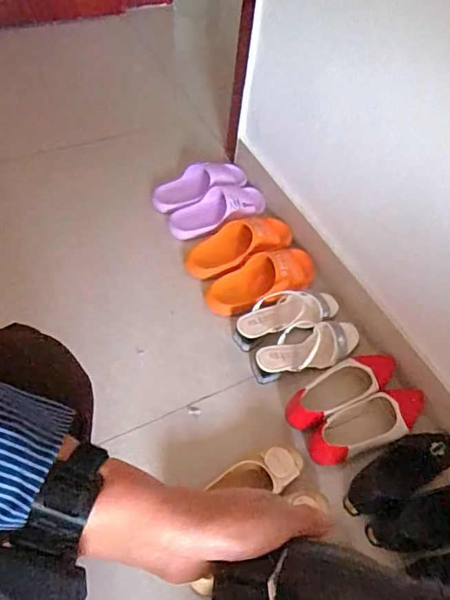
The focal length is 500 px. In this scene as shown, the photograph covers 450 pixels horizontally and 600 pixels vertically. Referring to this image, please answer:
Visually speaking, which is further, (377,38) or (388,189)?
(388,189)

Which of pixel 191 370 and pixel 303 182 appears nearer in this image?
pixel 191 370

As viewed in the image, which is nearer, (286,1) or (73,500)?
(73,500)

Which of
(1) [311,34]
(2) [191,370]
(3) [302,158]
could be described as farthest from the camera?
(3) [302,158]

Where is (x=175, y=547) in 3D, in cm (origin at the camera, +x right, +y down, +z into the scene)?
(-3.1, 15.4, 31.1)

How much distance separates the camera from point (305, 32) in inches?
41.29

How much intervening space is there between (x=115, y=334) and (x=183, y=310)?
0.479 ft

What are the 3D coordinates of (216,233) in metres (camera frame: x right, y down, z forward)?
(-0.020, -0.148, 1.116)

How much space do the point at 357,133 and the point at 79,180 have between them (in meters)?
0.74

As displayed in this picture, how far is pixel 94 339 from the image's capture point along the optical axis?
37.76 inches

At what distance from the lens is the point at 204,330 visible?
3.300ft

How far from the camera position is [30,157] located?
4.398ft

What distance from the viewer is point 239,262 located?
107.5 cm

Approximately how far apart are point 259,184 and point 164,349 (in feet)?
1.71

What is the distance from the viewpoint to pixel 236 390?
93.0 centimetres

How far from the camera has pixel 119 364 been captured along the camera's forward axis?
3.060 ft

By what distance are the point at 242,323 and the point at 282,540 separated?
655mm

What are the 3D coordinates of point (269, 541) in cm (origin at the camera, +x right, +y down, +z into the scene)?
(2.8, 15.3, 31.3)

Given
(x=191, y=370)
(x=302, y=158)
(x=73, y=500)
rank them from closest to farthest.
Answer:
1. (x=73, y=500)
2. (x=191, y=370)
3. (x=302, y=158)

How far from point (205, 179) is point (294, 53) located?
1.078ft

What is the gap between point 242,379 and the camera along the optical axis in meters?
0.95

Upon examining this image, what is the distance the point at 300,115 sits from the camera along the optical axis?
1149 millimetres

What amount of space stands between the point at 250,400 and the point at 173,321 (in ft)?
0.76
